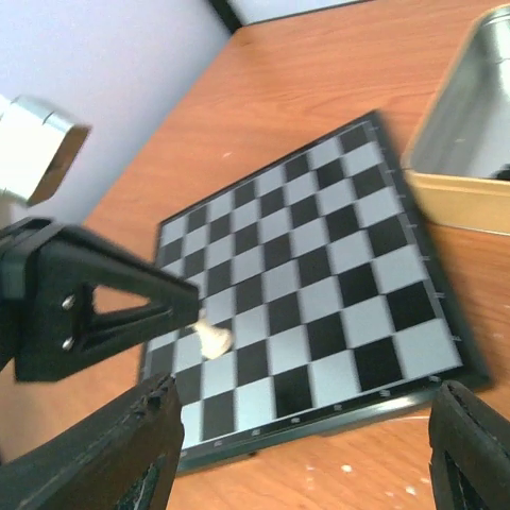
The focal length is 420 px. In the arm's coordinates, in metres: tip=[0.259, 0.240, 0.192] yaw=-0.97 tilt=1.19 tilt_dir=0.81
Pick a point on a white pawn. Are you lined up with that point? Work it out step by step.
White pawn: at (215, 339)
Spot straight below the gripper: (466, 494)
Gap right in the image ≈ -0.168 m
Gap up in the image ≈ 0.116 m
Image right, in the arm's axes = (cos(yaw), sin(yaw)) = (cos(-0.97), sin(-0.97)) = (0.565, -0.825)
Image up, in the arm's axes = (-sin(yaw), cos(yaw)) = (0.825, 0.565)
Move = gap right × image right + gap up × image up = -0.168 × (0.565, -0.825) + 0.116 × (0.825, 0.565) = (0.001, 0.204) m
Goal = tip + move = (0.259, 0.240) + (0.001, 0.204) = (0.260, 0.444) m
Length of the move = √(0.001² + 0.204²) = 0.204 m
Lined up (within 0.02 m)? 0.204 ≥ 0.02, so no
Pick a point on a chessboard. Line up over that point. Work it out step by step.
Chessboard: at (309, 257)
Spot straight below the gripper: (466, 494)
Gap right in the image ≈ -0.084 m
Gap up in the image ≈ 0.174 m
Image right, in the arm's axes = (cos(yaw), sin(yaw)) = (cos(-0.97), sin(-0.97)) = (0.565, -0.825)
Image up, in the arm's axes = (-sin(yaw), cos(yaw)) = (0.825, 0.565)
Move = gap right × image right + gap up × image up = -0.084 × (0.565, -0.825) + 0.174 × (0.825, 0.565) = (0.096, 0.168) m
Goal = tip + move = (0.259, 0.240) + (0.096, 0.168) = (0.355, 0.408) m
Length of the move = √(0.096² + 0.168²) = 0.193 m
Already lined up (within 0.02 m)? 0.193 ≥ 0.02, so no
